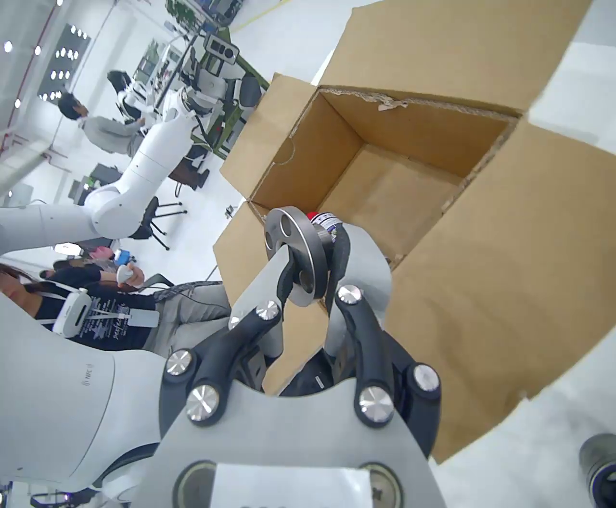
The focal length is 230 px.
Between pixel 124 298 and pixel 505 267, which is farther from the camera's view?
pixel 124 298

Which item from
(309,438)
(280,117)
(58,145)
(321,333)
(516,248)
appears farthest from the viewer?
(58,145)

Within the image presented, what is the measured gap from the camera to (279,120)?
16.47 inches

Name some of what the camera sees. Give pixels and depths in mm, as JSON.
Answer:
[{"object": "metal disc", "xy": [298, 254], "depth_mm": 123}]

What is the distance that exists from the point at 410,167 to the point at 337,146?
0.484 ft

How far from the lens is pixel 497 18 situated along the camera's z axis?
6.97 inches

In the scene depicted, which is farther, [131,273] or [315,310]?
[131,273]

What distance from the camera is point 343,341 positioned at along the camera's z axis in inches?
3.46

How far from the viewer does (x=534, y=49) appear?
154 mm

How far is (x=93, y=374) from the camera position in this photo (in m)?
0.338

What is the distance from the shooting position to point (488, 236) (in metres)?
0.163

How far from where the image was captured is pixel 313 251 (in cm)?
11.5

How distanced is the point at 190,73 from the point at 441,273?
51.3 centimetres

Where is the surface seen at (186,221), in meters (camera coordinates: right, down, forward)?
(-1.533, -0.333, 2.926)

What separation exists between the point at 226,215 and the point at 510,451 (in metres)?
2.265

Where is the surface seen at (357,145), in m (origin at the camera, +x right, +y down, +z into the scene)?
(0.110, -0.212, 0.471)

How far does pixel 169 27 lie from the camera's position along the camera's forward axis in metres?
4.118

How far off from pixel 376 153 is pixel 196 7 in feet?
19.215
